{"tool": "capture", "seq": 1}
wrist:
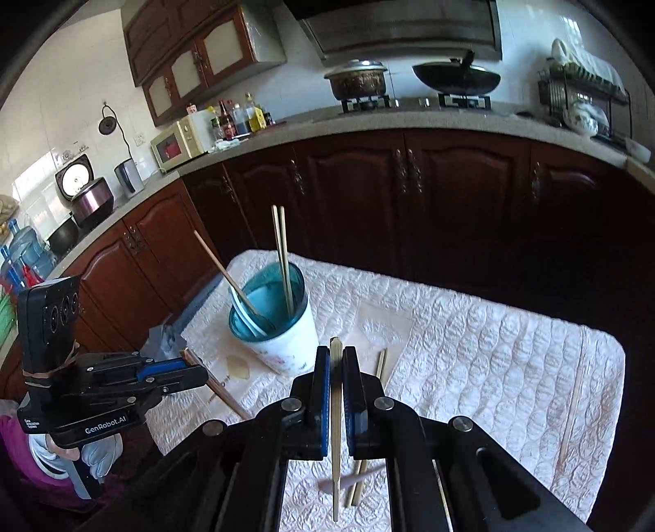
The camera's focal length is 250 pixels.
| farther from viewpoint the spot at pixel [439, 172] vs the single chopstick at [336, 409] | The spot at pixel [439, 172]. |
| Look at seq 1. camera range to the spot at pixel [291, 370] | 36.3 cm. |
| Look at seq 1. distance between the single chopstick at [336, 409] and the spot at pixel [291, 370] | 25.9 cm. |
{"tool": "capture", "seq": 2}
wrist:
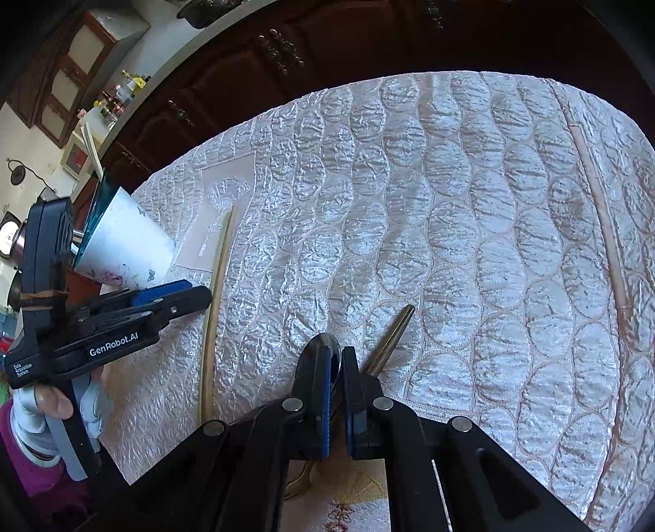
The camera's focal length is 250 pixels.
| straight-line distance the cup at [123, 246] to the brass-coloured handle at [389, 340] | 26.9 cm. |
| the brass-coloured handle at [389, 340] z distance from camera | 12.3 cm. |
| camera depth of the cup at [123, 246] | 19.8 cm. |
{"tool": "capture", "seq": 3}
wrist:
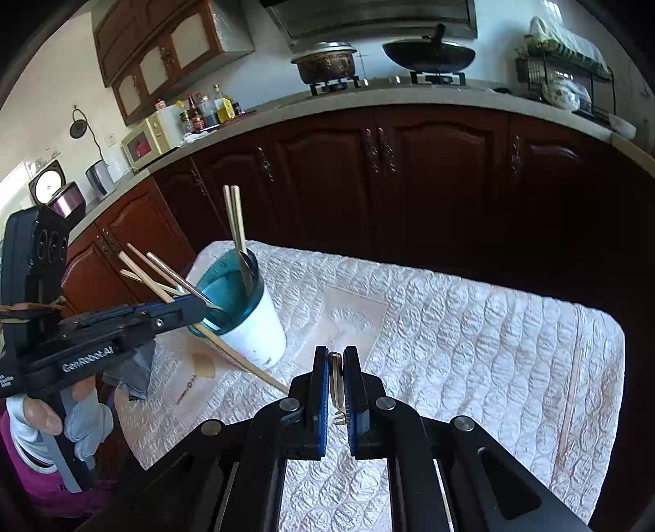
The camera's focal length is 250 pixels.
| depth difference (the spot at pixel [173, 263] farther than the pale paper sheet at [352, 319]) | 91.2 cm. |
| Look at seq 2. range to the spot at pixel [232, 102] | 58.8 cm. |
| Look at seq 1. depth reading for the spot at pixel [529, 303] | 79.2 cm. |
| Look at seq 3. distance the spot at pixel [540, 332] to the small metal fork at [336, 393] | 28.9 cm. |
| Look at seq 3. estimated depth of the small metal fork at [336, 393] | 11.2 cm. |
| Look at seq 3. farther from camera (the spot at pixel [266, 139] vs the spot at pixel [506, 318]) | The spot at pixel [266, 139]. |
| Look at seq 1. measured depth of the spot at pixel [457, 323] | 33.1 cm. |
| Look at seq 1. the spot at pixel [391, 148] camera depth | 67.1 cm. |
